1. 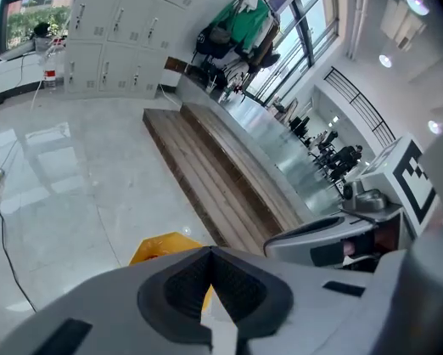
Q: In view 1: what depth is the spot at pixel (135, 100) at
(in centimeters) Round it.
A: 110 centimeters.
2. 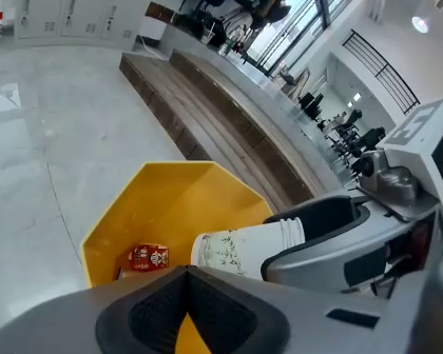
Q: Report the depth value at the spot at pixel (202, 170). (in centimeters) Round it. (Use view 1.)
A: 84 centimeters.
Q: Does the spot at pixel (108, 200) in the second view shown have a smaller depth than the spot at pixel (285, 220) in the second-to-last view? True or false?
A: True.
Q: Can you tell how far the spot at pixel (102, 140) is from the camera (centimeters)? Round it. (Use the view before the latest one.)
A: 62 centimeters.
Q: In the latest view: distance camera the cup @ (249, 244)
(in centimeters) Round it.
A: 14 centimeters.
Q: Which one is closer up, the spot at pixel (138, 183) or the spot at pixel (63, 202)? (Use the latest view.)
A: The spot at pixel (138, 183).
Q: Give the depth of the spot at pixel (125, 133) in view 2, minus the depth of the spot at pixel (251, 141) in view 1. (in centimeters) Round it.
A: -69 centimeters.
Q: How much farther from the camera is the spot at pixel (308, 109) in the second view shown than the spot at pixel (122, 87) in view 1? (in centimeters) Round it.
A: 528 centimeters.
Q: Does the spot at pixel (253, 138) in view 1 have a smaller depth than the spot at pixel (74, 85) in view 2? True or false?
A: False.
